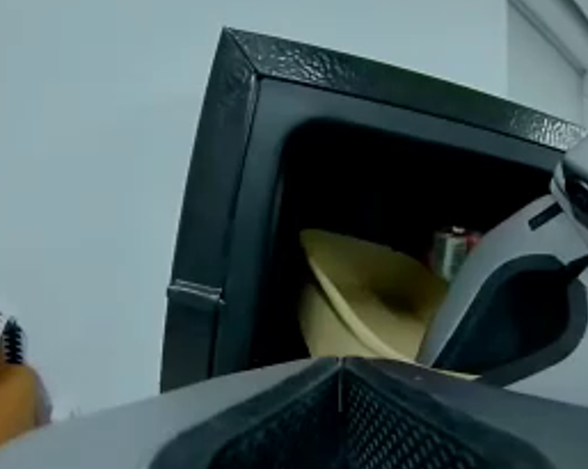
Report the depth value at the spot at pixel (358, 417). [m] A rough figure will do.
0.10
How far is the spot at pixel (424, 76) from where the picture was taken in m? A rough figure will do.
0.13
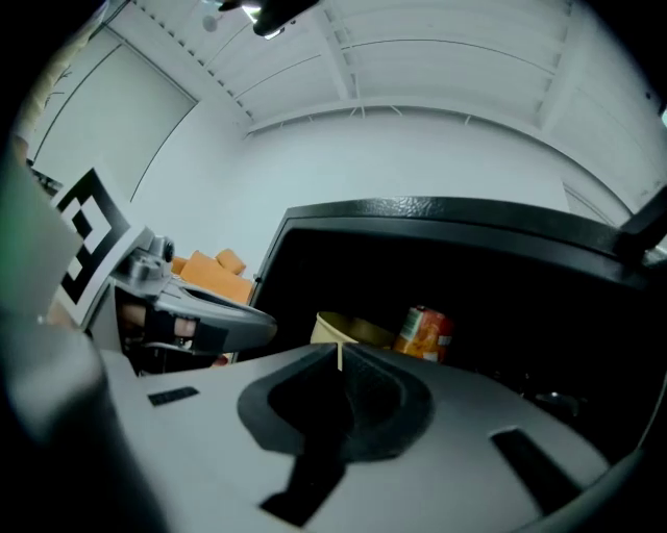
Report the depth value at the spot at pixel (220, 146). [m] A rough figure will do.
1.59
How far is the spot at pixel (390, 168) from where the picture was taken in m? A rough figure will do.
1.00
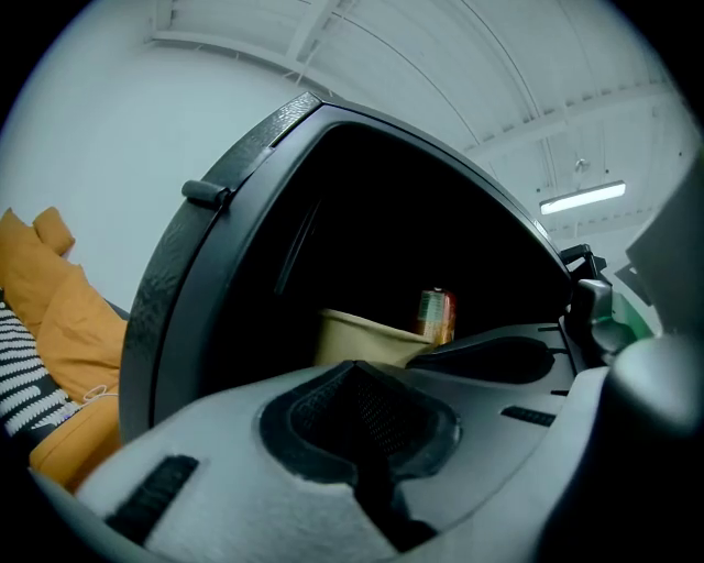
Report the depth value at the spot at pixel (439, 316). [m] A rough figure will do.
0.16
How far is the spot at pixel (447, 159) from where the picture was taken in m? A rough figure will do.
0.08
